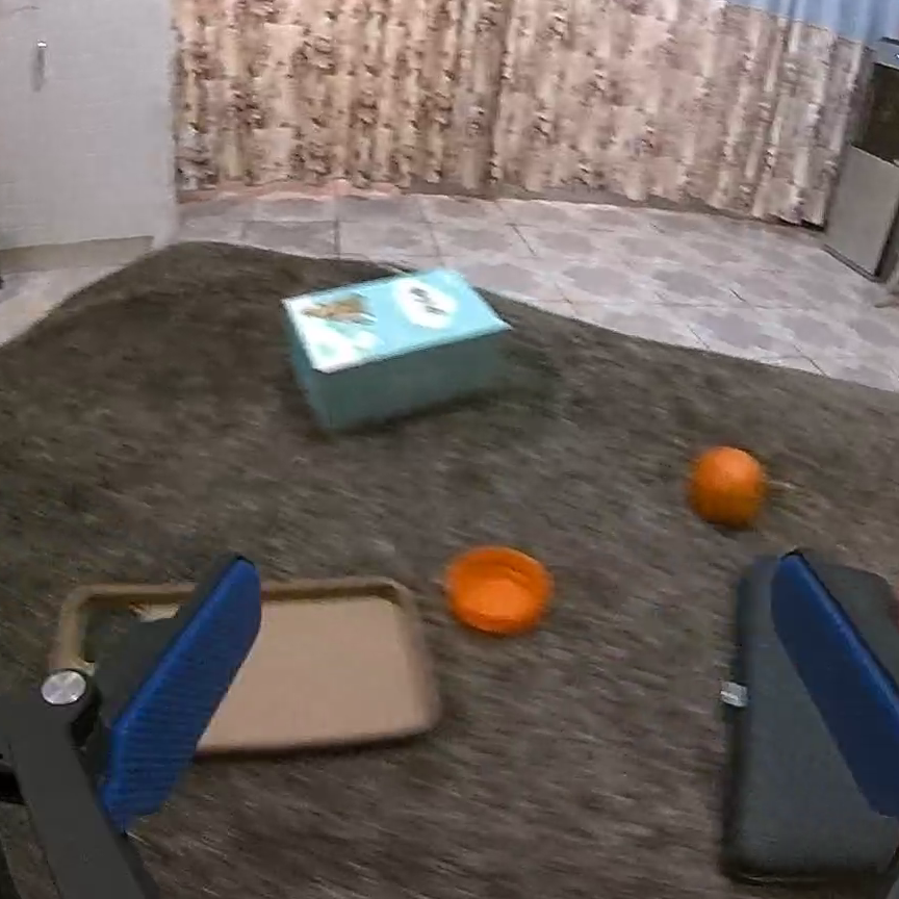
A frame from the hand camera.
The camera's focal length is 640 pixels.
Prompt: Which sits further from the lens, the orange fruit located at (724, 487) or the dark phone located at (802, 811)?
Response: orange fruit

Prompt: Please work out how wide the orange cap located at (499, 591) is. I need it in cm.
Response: 4.6

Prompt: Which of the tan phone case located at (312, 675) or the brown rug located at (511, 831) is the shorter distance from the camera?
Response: brown rug

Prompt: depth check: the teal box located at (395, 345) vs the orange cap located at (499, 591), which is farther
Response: teal box

